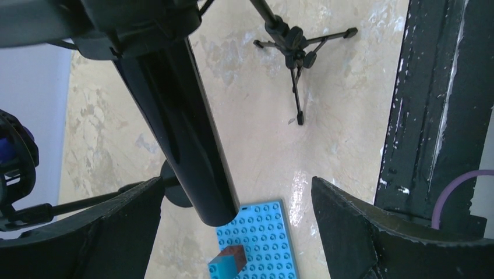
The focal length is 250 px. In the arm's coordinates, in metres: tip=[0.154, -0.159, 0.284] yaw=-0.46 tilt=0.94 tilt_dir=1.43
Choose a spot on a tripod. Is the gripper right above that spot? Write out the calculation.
Tripod: pixel (290, 43)
Where the gripper would land: (311, 161)
Error right in the image: about 0.005 m (as if seen from straight overhead; perspective puts the point's pixel left of the landing spot)
Error up in the image: about 0.131 m
Image right, in the arm's axes = (cos(yaw), sin(yaw)) = (cos(-0.46), sin(-0.46)) = (0.896, -0.444)
Image up, in the arm's axes = (-sin(yaw), cos(yaw)) = (0.444, 0.896)
Move = error right * image right + error up * image up = 0.005 * (0.896, -0.444) + 0.131 * (0.444, 0.896) = (0.063, 0.115) m
Goal = tip + move = (0.154, -0.159) + (0.063, 0.115) = (0.217, -0.044) m
Length of the move = sqrt(0.063^2 + 0.115^2) = 0.131 m
Lined up (within 0.02 m)? 0.131 >= 0.02, so no
